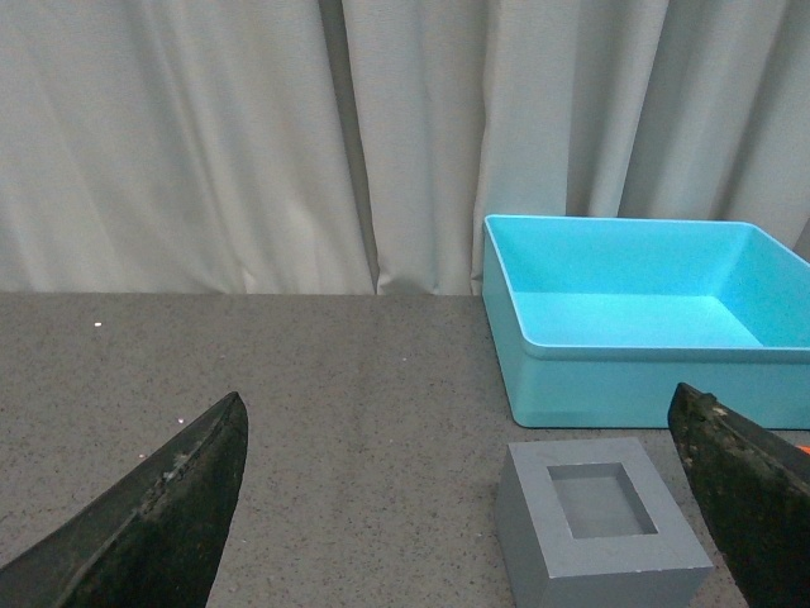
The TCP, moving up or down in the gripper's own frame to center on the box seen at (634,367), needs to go 17cm down.
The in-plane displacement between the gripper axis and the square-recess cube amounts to 11cm right and 20cm down.
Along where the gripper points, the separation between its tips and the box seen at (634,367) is 24cm.
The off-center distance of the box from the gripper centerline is 17cm right.
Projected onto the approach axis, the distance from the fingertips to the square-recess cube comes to 11cm.
